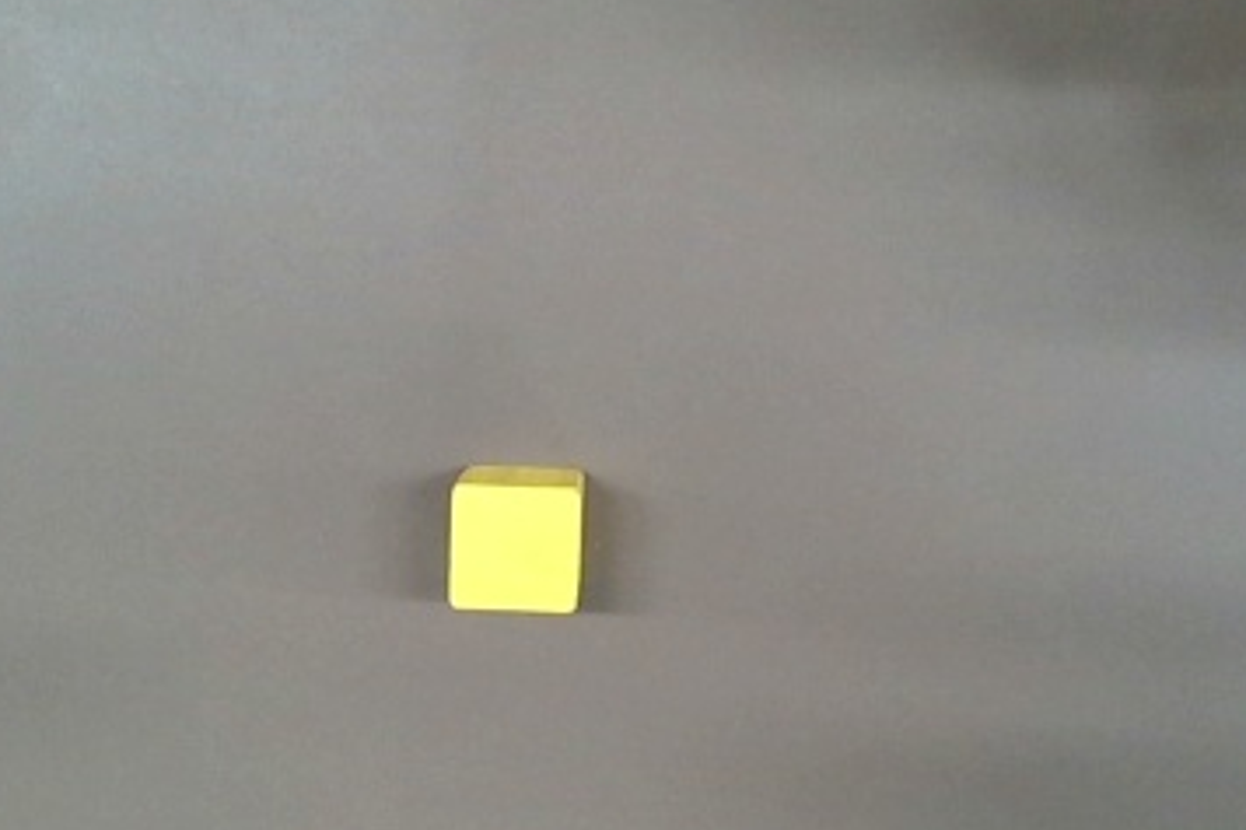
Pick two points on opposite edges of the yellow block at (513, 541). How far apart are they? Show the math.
Real size ≈ 5.2 cm
Edges: (449, 541), (586, 541)
Size in the image = 586 − 449 = 137 px
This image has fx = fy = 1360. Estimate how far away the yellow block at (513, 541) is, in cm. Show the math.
Depth = focal length × real size / size in the image = 1360 × 5.2 / 137 = 51.6 cm
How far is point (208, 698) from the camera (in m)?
0.589
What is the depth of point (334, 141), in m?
0.553
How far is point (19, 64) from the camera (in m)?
0.553
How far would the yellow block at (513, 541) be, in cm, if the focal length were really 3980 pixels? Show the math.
Depth = focal length × real size / size in the image = 3980 × 5.2 / 137 = 151.1 cm
